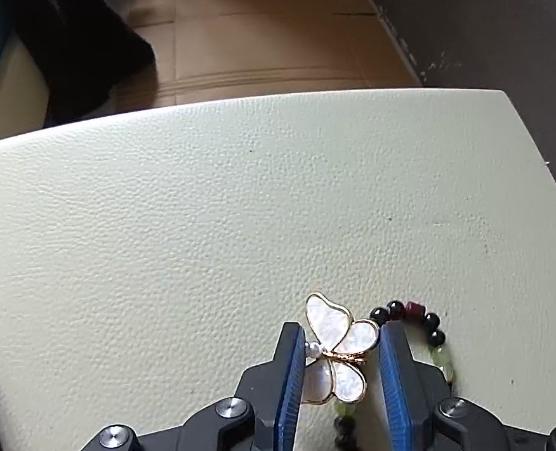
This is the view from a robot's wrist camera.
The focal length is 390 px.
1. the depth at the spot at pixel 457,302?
approx. 15.2cm
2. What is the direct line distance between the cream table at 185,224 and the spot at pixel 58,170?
approx. 7.1cm
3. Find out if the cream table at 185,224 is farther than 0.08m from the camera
yes
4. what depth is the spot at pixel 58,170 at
approx. 16.3cm
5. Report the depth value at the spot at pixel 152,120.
approx. 17.9cm
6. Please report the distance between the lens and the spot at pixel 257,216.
approx. 16.3cm
